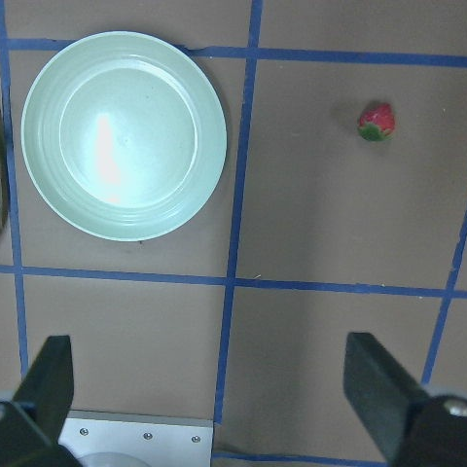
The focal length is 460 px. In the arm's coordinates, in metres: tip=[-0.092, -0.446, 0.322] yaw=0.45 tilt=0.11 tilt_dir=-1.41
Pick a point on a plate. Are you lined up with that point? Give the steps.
Plate: at (123, 130)
Where the gripper would land: (202, 178)
Offset right in the image ≈ -0.078 m
Offset up in the image ≈ 0.045 m
Image right, in the arm's axes = (cos(yaw), sin(yaw)) = (cos(0.45), sin(0.45)) = (0.900, 0.435)
Image up, in the arm's axes = (-sin(yaw), cos(yaw)) = (-0.435, 0.900)
Move = offset right × image right + offset up × image up = -0.078 × (0.900, 0.435) + 0.045 × (-0.435, 0.900) = (-0.090, 0.007) m
Goal = tip + move = (-0.092, -0.446) + (-0.090, 0.007) = (-0.182, -0.439) m
Length of the move = √((-0.090)² + 0.007²) = 0.090 m
Lined up (within 0.02 m)? 0.090 ≥ 0.02, so no
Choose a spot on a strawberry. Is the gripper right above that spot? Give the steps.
Strawberry: at (376, 125)
Where the gripper would land: (202, 178)
Offset right in the image ≈ 0.159 m
Offset up in the image ≈ 0.048 m
Image right, in the arm's axes = (cos(yaw), sin(yaw)) = (cos(0.45), sin(0.45)) = (0.900, 0.435)
Image up, in the arm's axes = (-sin(yaw), cos(yaw)) = (-0.435, 0.900)
Move = offset right × image right + offset up × image up = 0.159 × (0.900, 0.435) + 0.048 × (-0.435, 0.900) = (0.122, 0.112) m
Goal = tip + move = (-0.092, -0.446) + (0.122, 0.112) = (0.030, -0.334) m
Length of the move = √(0.122² + 0.112²) = 0.166 m
Lined up (within 0.02 m)? 0.166 ≥ 0.02, so no
